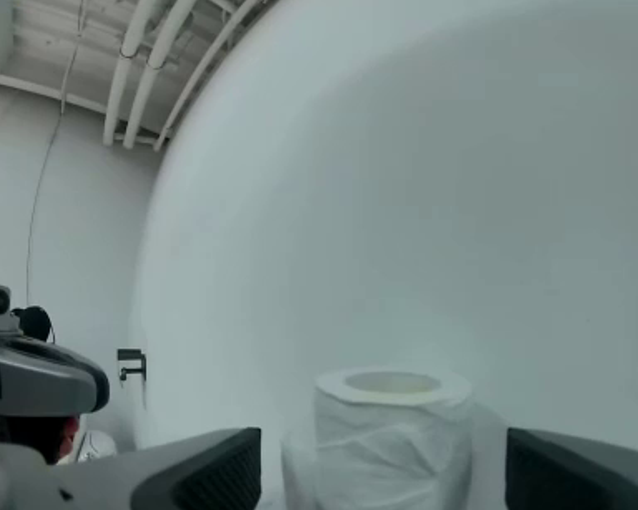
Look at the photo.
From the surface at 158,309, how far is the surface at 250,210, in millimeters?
The direct distance between the surface at 158,309 and the surface at 250,210 works out to 556 mm.
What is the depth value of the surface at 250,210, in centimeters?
The depth of the surface at 250,210 is 32.4 cm.
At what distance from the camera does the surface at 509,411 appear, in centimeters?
The surface at 509,411 has a depth from the camera of 7.8 cm.
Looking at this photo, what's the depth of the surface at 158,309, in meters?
The depth of the surface at 158,309 is 0.683 m.
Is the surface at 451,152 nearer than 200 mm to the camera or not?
Yep.
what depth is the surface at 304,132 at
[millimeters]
In camera coordinates, the surface at 304,132 has a depth of 277 mm.
